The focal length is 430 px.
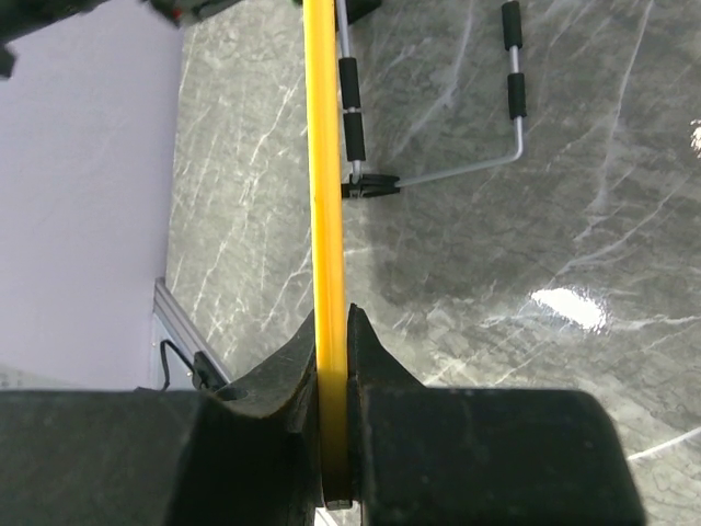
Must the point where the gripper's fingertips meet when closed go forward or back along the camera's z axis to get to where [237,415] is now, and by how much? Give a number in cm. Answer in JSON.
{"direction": "back", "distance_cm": 10.8}

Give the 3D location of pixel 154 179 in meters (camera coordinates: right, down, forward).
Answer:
(-0.333, -0.133, 0.698)

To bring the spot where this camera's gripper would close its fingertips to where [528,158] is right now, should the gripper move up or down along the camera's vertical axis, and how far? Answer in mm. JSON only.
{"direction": "up", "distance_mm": 84}

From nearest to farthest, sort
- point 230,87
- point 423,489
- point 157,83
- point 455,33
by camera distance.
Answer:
point 423,489
point 455,33
point 230,87
point 157,83

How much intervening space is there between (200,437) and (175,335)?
78.5 cm

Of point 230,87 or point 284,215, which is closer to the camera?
point 284,215

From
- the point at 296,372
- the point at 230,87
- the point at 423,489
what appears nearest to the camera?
the point at 423,489

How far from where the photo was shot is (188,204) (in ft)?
2.147

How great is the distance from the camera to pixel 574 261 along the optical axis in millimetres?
259

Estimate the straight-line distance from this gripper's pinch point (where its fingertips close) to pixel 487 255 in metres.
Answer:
0.180

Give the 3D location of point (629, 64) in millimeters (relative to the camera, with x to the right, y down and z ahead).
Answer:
(144, -105, 226)

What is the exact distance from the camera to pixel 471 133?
0.298 m

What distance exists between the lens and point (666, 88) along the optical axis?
0.710 ft

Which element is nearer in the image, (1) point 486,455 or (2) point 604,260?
(1) point 486,455

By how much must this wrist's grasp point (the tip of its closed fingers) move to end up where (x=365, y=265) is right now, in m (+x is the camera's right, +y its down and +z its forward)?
(0.011, -0.014, 0.241)

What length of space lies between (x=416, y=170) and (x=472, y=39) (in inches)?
3.82

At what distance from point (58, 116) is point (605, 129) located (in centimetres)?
65.1

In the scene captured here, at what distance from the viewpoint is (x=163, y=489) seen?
30mm

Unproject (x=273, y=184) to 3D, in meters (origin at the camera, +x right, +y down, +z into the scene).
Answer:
(-0.096, -0.085, 0.481)

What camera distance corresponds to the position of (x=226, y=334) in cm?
61.7

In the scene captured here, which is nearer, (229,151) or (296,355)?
(296,355)

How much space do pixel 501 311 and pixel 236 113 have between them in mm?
395

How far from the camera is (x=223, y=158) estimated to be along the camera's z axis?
554 mm

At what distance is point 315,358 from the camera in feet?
0.317

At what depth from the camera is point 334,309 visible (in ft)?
0.309

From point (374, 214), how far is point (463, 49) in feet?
0.475

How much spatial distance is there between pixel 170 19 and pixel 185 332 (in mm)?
556
